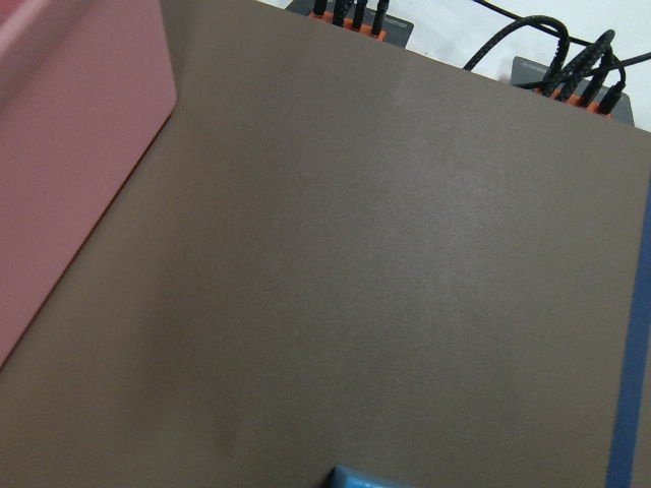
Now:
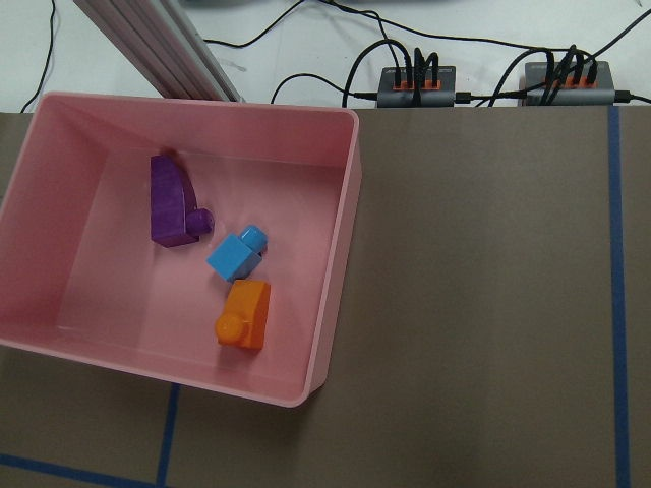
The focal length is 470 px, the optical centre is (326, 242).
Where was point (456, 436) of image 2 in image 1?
out of view
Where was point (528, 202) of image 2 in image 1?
[480, 264]
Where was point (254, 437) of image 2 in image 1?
out of view
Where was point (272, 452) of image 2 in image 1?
out of view
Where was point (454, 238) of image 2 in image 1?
[315, 290]
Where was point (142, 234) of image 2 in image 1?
out of view
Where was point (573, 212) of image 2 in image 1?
[558, 310]
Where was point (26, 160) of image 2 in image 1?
out of view
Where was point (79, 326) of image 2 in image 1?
out of view
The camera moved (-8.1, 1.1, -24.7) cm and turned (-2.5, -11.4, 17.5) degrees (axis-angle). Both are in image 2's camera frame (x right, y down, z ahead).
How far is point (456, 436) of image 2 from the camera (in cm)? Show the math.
Same point in image 1: out of view, so can't triangulate
Estimated depth ≈ 40.1 cm
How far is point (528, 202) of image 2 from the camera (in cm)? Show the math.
Same point in image 1: (480, 264)
Lens distortion: small
Without the rotation = (480, 264) rotated by (2.5, 11.4, -17.5) degrees = (587, 178)
Shift in x = 587 - 528 = 59 px
Pixels from centre = 587 - 326 = 261 px
Depth = (focal length × move right - pixels from centre × move ahead) / shift = (470 × (-8.1) - 261 × (-24.7)) / 59 = (-3807 - (-6446.7)) / 59 = 2639.7 / 59 = 44.7 cm
